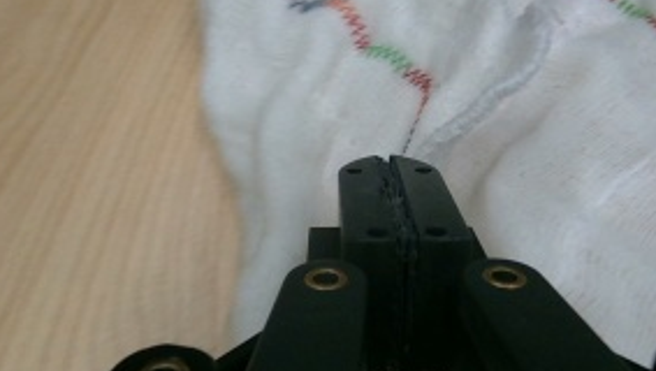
How far from the camera would you say the cloth at x=603, y=131 is?
A: 2.6 inches
B: 5.4 inches
C: 3.8 inches
=> B
How far from the camera would you say the spot at pixel x=358, y=42 is?
A: 6.4 inches
B: 22.8 inches
C: 9.8 inches
D: 14.9 inches
=> A
How far from the camera would you say the spot at pixel x=599, y=91 is?
A: 2.8 inches
B: 5.6 inches
=> B
How far from the camera would you say the spot at pixel x=525, y=75 is?
A: 5.6 inches
B: 2.6 inches
=> A
How far from the camera would you say the spot at pixel x=453, y=216 is?
A: 6.1 inches
B: 11.0 inches
C: 1.9 inches
D: 3.4 inches
=> D
How far from the camera would you say the spot at pixel x=121, y=288 is?
A: 5.5 inches
B: 21.8 inches
C: 10.9 inches
=> A
camera to the spot at pixel x=566, y=52 distance pls
A: 5.9 inches
B: 9.6 inches
C: 15.9 inches
D: 3.6 inches
=> A
Compute the norm of the vector from the spot at pixel x=140, y=221 to the cloth at x=603, y=131.
A: 3.6 inches
B: 5.3 inches
=> B
